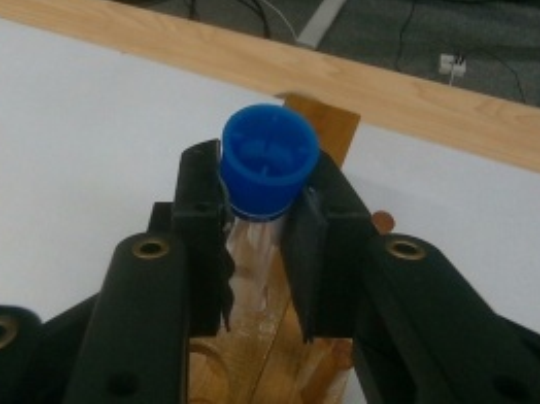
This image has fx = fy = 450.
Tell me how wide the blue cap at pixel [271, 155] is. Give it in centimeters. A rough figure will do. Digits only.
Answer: 2
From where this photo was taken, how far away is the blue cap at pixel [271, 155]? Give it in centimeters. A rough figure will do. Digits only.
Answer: 10
